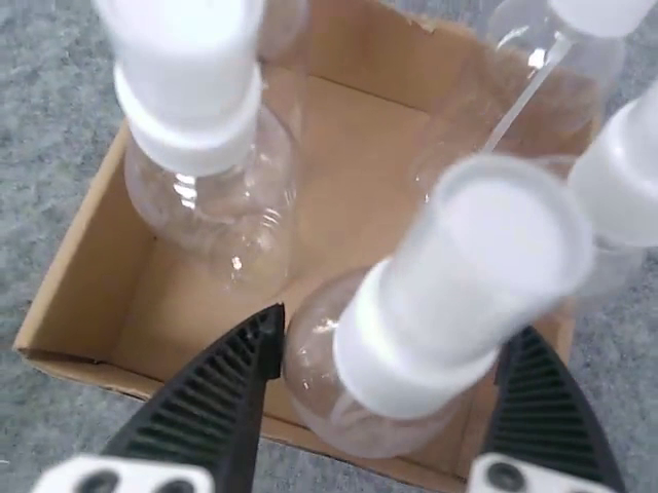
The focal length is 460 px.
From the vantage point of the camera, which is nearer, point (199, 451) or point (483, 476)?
point (483, 476)

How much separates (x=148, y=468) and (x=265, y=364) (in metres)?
0.040

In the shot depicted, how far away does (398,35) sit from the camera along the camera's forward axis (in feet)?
0.829

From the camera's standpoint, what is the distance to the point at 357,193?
0.904 feet

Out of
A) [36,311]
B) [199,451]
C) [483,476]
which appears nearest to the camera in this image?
[483,476]

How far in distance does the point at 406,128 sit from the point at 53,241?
0.679 feet

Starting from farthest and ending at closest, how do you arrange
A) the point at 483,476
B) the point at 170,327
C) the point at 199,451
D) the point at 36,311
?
the point at 170,327 > the point at 36,311 > the point at 199,451 > the point at 483,476

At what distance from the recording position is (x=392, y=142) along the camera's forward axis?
288 millimetres

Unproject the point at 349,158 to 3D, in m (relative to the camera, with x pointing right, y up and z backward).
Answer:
(0.007, 0.054, -0.282)

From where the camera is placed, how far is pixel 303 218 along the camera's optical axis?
267mm

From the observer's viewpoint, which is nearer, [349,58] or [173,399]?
[173,399]

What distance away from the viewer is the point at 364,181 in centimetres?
27.8

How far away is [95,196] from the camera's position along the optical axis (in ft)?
0.581

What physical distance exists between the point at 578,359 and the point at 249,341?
0.640 ft

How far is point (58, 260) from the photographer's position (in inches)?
6.54

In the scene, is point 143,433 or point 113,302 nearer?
point 143,433

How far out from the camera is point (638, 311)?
0.252 m

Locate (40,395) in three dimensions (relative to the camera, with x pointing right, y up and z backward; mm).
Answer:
(-132, -66, -206)

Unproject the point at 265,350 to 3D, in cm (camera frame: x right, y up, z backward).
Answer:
(-1.8, -2.6, -11.5)

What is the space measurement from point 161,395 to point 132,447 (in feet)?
0.052

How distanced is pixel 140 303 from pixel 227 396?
0.496 ft

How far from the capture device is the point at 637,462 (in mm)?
229
